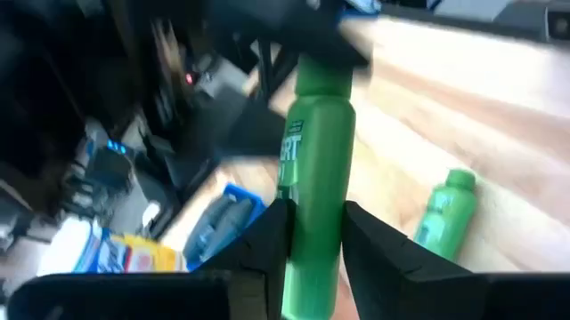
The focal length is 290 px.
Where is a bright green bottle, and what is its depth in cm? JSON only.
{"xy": [319, 128], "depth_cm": 9.5}
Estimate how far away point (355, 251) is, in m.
0.086
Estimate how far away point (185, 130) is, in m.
0.141
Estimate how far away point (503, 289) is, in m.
0.035
